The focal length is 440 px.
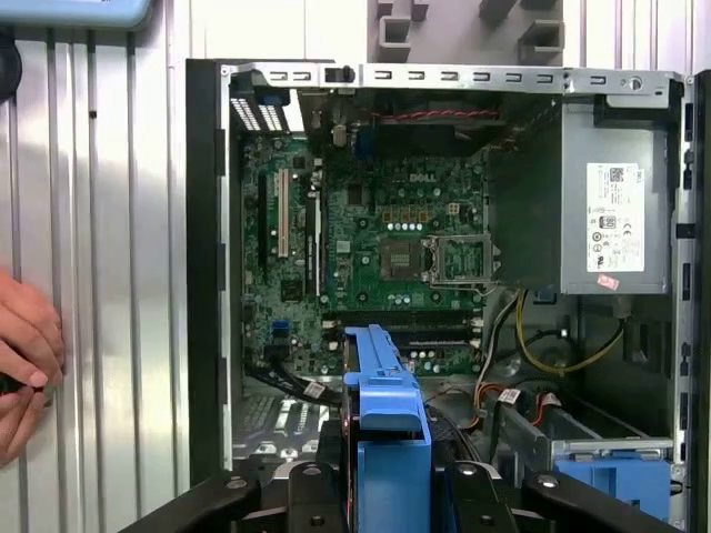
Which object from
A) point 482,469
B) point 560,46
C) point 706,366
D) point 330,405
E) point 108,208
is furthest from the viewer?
point 108,208

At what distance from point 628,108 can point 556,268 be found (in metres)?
0.120

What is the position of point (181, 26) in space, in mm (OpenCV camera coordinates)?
(-178, -256, 455)

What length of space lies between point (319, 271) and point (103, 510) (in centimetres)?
35.4

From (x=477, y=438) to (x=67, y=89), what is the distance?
21.34 inches

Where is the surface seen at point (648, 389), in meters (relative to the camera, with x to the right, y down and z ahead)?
(0.232, 0.093, 0.343)

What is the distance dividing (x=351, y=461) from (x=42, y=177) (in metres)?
0.479

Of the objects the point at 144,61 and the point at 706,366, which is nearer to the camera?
the point at 706,366

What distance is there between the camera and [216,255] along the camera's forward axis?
289 mm

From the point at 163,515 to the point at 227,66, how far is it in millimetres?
277

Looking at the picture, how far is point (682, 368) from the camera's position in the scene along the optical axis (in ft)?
1.010

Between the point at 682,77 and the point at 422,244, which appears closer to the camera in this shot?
the point at 682,77

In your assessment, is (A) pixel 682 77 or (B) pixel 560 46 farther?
(B) pixel 560 46

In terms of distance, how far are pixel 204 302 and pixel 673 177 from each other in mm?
336

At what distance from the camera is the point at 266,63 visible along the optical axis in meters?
0.285

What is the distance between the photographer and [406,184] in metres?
0.448

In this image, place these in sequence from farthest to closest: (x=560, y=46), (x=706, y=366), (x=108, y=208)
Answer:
(x=108, y=208) > (x=560, y=46) > (x=706, y=366)

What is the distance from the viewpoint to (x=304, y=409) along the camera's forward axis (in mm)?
401

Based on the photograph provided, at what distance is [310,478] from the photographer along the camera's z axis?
0.354ft

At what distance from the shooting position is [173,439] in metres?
0.463

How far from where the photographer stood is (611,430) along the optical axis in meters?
0.346

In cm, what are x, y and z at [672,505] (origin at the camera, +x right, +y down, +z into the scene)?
(22.9, 16.8, 31.3)

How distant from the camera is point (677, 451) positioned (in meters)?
0.310
